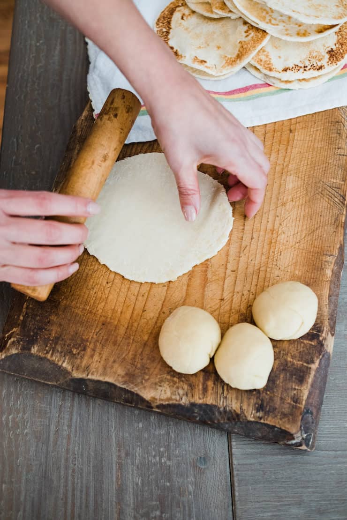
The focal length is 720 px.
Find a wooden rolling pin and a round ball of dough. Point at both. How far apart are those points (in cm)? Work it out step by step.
Wooden rolling pin: pixel (95, 160), depth ≈ 76.2 cm
Round ball of dough: pixel (189, 339), depth ≈ 70.7 cm
Gap across the image ≈ 20.8 cm
Depth gap = 76.2 - 70.7 = 5.5 cm
Straight-line distance = √(gap across the image² + depth gap²) = √(20.8² + 5.5²) = 21.5 cm
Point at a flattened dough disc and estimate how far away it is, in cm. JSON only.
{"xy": [155, 222], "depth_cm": 79.5}
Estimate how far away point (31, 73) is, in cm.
95.4
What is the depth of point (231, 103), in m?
0.862
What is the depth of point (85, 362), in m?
0.741
